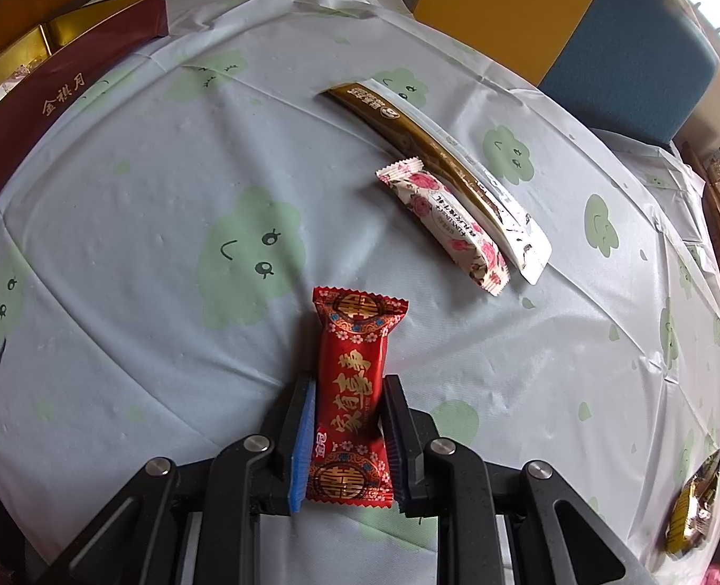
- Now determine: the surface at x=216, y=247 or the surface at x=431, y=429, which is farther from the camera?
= surface at x=216, y=247
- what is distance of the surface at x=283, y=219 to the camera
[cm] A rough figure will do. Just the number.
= 14
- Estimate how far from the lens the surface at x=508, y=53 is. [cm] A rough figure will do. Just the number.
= 59
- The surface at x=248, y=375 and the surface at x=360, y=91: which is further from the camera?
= surface at x=360, y=91
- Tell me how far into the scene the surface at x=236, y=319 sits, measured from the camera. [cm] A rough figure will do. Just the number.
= 12
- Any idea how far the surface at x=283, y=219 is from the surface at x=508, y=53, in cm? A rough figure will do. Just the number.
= 83
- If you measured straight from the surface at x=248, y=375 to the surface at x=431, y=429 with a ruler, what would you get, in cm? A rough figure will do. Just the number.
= 7
